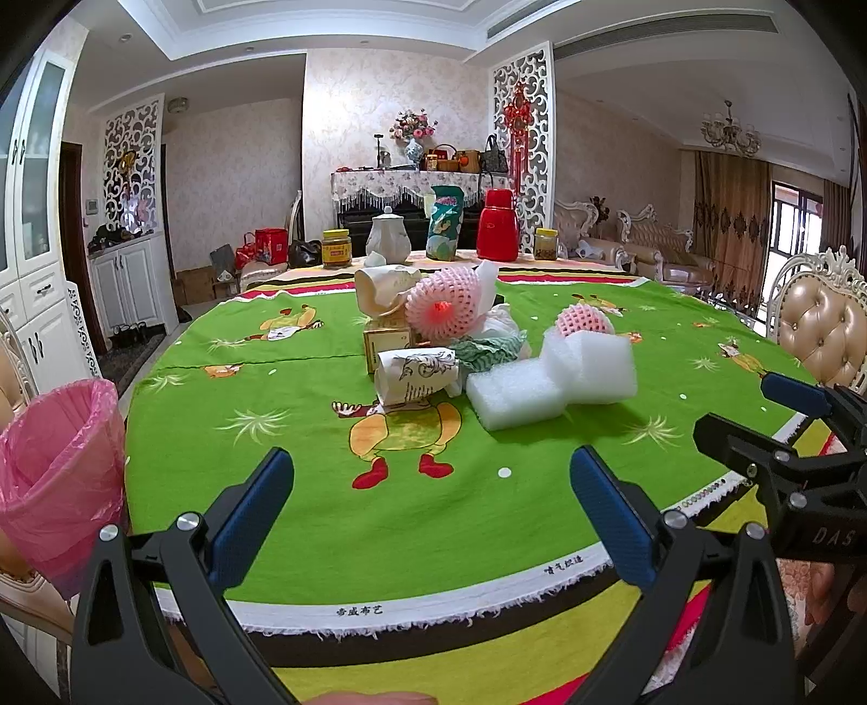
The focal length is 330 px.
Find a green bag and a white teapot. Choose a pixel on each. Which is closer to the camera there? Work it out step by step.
Green bag: pixel (445, 223), depth ≈ 95.9 cm
White teapot: pixel (388, 236), depth ≈ 86.4 cm
Comparison: 86.4 < 95.9
Answer: white teapot
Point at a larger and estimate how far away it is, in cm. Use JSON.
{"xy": [442, 309], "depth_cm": 34.7}
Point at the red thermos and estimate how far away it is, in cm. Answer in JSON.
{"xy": [499, 225], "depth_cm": 98.2}
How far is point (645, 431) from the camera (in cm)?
26.9
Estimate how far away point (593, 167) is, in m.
3.310
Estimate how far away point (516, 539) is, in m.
0.181
